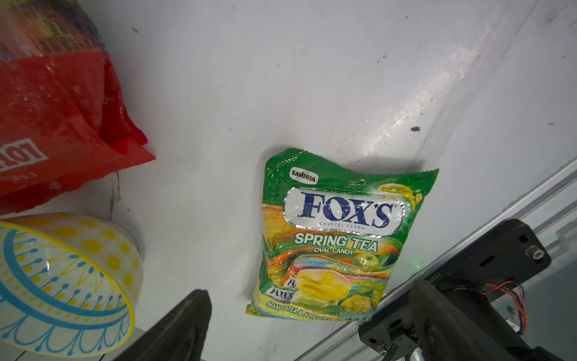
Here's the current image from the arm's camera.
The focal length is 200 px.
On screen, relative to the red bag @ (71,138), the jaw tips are lower.
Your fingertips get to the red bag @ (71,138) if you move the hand 11.3 centimeters to the left, 6.1 centimeters up and 3.6 centimeters forward.
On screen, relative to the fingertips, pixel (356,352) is lower.
